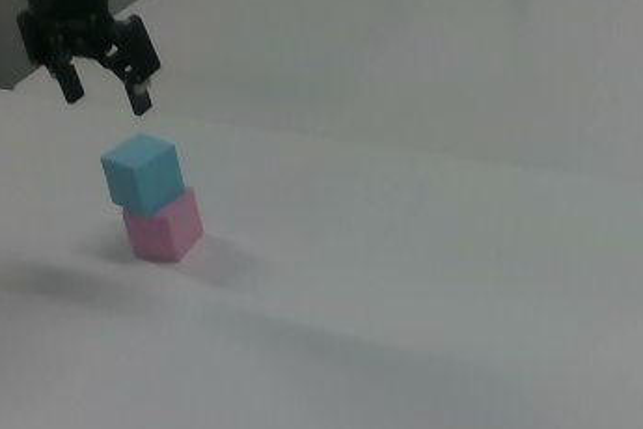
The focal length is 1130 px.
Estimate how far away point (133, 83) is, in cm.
109.9
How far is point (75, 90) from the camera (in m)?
1.168
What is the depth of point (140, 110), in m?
1.119
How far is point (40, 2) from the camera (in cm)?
104.7
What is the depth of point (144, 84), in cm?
110.8
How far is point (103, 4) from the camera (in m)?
1.069
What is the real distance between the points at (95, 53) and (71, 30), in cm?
3.5
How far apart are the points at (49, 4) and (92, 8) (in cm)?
3.9
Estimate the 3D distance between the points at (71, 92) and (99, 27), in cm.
12.0
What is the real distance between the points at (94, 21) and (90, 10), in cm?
1.3
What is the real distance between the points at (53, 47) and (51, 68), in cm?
3.6
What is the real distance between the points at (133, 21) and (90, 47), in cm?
5.3
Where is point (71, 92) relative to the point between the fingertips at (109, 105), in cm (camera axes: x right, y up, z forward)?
-4.1, 1.4, 1.2
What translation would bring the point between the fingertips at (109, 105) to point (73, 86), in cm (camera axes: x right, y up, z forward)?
-3.9, 2.0, 1.3
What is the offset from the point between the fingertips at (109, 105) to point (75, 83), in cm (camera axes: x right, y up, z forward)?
-3.8, 2.4, 1.5
